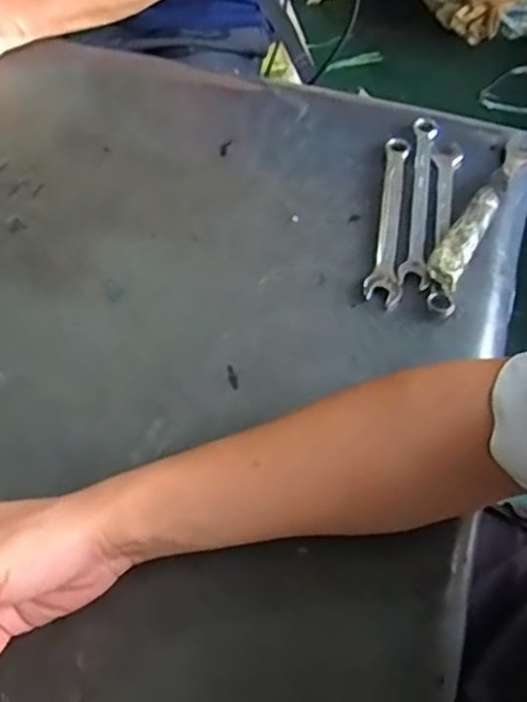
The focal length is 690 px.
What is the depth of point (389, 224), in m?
0.53
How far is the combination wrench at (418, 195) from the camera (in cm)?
54.4
